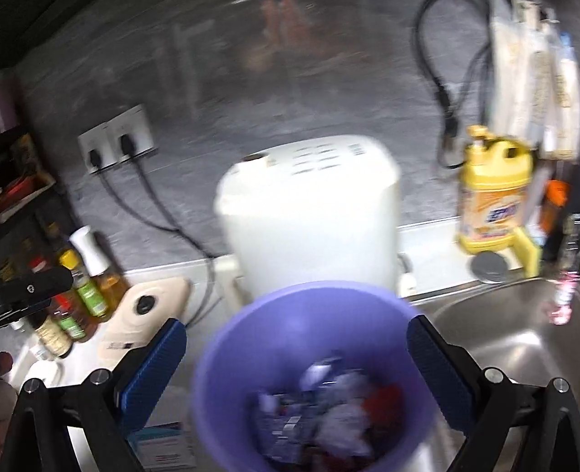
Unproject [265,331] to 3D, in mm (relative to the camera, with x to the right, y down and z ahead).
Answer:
(-25, 96, 270)

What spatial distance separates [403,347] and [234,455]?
0.17m

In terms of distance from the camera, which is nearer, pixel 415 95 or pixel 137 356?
pixel 137 356

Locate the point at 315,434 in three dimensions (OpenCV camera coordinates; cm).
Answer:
(2.6, 20.5, 23.5)

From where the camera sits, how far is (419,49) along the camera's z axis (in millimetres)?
343

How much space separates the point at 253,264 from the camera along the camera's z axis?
0.965 feet

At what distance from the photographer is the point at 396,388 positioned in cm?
24.4

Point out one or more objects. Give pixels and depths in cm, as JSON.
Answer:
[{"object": "steel sink", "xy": [518, 350], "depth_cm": 40.1}, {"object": "white appliance", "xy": [309, 218], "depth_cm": 25.0}, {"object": "purple bin", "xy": [250, 336], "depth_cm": 26.0}]

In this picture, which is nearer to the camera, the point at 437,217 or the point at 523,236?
the point at 523,236

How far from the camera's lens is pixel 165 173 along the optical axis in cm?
47.4

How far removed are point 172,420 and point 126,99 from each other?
0.53m

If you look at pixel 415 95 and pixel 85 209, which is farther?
pixel 85 209

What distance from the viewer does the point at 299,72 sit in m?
0.38

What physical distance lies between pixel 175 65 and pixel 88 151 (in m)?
0.25

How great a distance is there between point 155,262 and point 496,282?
69.8 centimetres

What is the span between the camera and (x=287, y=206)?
24.9cm

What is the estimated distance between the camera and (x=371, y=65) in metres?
0.37

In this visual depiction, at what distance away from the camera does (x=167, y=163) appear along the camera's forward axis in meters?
0.47
